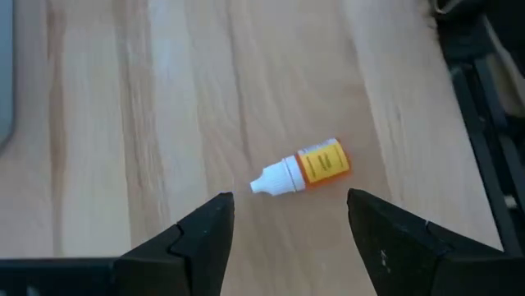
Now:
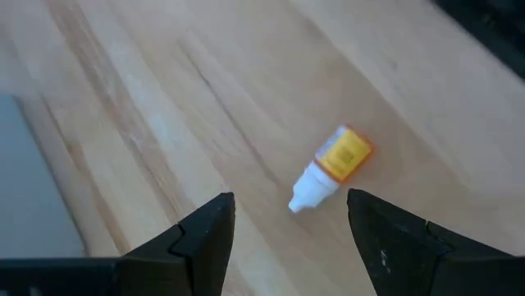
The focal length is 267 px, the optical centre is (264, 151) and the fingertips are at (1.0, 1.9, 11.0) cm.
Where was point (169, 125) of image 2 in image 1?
[173, 55]
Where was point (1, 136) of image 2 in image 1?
out of view
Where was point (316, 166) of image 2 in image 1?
[294, 160]
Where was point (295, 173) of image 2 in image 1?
[271, 159]
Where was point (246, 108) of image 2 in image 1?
[255, 81]
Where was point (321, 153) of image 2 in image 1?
[304, 151]
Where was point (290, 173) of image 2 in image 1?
[266, 157]
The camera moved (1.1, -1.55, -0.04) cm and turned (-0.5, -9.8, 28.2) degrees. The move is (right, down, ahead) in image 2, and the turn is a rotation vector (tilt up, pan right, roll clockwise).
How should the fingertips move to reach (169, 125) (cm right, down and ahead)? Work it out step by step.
Same point in image 1: (173, 55)
Lens distortion: small
With the camera's turn undone = (173, 55) rotated by (0.5, 9.8, -28.2) degrees = (187, 99)
Disparity in y = 99 - 125 = -26 px
Pixels from centre = 99 - 151 = -52 px
Depth = (focal length * move down - pixels from centre * move ahead) / disparity = (267 * (-1.55) - (-52) * (-0.04)) / (-26) = (-413.85 - 2.08) / (-26) = -415.93 / (-26) = 16.0 cm
Right of the camera = (x - centre x) * depth / focal length = (169 - 264) * 16.0 / 267 = -5.7 cm
Down from the camera = (y - centre y) * depth / focal length = (125 - 151) * 16.0 / 267 = -1.6 cm
From the fingertips = (right, down, depth) - fingertips = (-5.7, -1.6, 16.0) - (1.0, 1.9, 11.0) = (-6.7, -3.5, 5.0) cm
Between the fingers? no
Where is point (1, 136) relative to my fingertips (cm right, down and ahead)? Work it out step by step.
Same point in image 1: out of view, so can't triangulate
Estimated depth ≈ 19.0 cm
Right of the camera ≈ -19.0 cm
Down from the camera ≈ -1.0 cm
From the fingertips = (right, down, depth) - fingertips = (-19.0, -1.0, 19.0) - (1.0, 1.9, 11.0) = (-20.0, -2.9, 8.0) cm
Between the fingers? no
